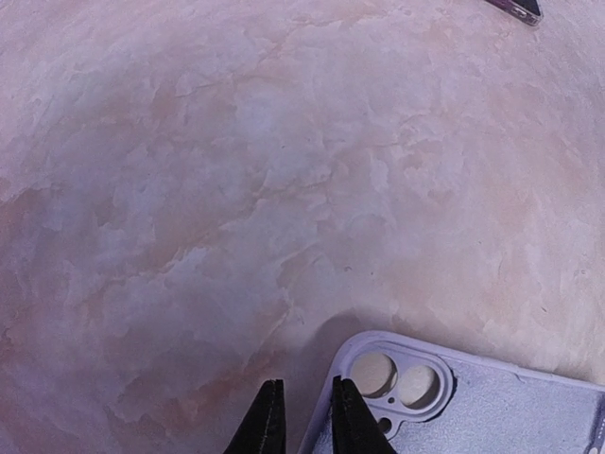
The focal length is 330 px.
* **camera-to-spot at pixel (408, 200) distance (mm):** 125
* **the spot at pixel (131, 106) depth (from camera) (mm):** 126
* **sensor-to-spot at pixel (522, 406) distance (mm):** 101
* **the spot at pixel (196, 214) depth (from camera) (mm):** 116
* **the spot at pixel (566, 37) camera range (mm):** 183
